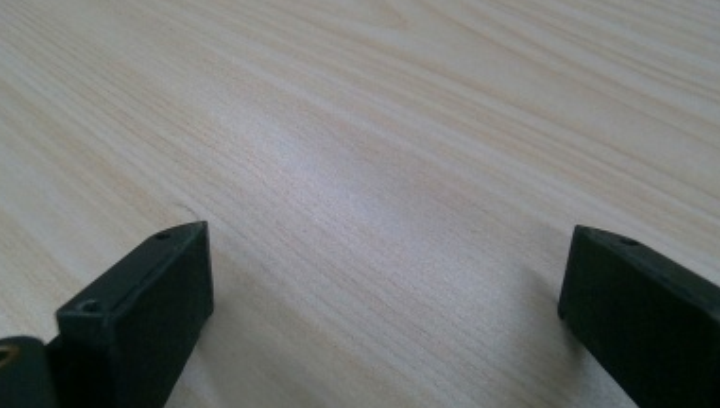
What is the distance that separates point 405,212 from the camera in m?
0.114

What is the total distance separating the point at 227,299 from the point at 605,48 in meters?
0.152

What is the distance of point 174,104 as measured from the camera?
13.1 centimetres

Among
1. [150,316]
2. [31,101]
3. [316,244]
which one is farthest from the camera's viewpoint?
[31,101]

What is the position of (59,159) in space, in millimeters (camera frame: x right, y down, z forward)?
(-90, -13, 120)

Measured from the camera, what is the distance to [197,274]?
7.7 cm

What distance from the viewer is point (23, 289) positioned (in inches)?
3.95

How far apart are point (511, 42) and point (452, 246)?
8.5cm

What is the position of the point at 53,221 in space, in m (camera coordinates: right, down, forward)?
(-0.085, 0.005, 0.110)

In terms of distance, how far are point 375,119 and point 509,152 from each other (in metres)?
0.042

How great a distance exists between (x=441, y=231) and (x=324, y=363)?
0.046 metres

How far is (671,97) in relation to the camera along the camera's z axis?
138 millimetres

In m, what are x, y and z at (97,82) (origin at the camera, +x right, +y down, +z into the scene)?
(-0.088, -0.041, 0.135)

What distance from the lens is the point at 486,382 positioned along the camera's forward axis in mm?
94

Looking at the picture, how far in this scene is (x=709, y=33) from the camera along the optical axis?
15.4 cm

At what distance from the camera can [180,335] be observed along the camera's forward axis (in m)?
0.070

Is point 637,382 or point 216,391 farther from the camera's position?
point 216,391

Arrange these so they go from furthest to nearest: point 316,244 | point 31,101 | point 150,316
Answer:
1. point 31,101
2. point 316,244
3. point 150,316

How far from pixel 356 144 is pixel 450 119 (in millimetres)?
31

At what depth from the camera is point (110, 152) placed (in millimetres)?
121

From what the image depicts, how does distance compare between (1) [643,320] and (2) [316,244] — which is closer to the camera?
(1) [643,320]

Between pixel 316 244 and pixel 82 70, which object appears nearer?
pixel 316 244

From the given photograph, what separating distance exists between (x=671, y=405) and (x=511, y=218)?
5.9cm
